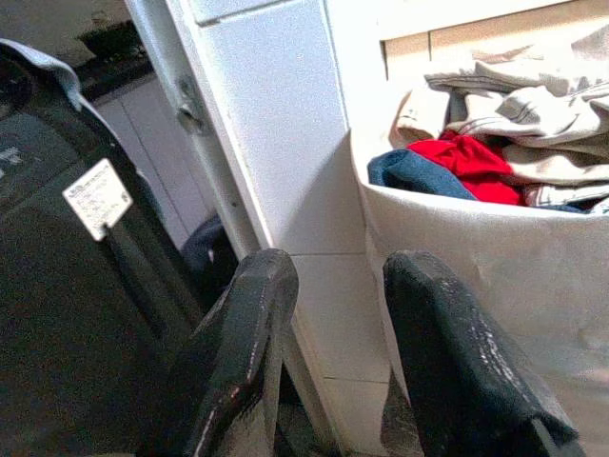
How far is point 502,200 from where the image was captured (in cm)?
35.4

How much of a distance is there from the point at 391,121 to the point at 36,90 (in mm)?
322

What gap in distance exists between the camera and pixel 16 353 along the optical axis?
0.256 meters

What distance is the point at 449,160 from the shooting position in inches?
14.31

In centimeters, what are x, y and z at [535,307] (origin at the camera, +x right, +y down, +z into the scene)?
(12.7, 4.3, 21.7)

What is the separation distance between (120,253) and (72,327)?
0.076 metres

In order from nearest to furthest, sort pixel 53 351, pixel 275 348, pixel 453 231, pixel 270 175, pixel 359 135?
1. pixel 275 348
2. pixel 453 231
3. pixel 53 351
4. pixel 359 135
5. pixel 270 175

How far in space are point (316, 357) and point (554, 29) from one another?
1.897ft

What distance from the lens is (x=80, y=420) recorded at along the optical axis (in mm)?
300

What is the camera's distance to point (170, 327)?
0.411 m

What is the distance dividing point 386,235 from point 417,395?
7.76 inches

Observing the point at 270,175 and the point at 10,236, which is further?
the point at 270,175

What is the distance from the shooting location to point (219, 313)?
0.071 m

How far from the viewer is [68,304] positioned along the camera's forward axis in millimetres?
293

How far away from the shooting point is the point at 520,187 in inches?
14.17

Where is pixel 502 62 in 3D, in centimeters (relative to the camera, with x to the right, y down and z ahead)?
(21.3, -18.7, 42.5)

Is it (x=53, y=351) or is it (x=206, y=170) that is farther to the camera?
(x=206, y=170)

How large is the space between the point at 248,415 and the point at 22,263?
0.903ft

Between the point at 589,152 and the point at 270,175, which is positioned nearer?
the point at 589,152

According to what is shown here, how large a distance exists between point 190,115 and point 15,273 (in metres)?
0.215

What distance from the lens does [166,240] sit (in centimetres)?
42.8

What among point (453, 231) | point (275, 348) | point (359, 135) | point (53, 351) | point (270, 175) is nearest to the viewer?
point (275, 348)

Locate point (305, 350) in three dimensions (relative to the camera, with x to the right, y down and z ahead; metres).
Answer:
(-0.008, 0.197, 0.631)
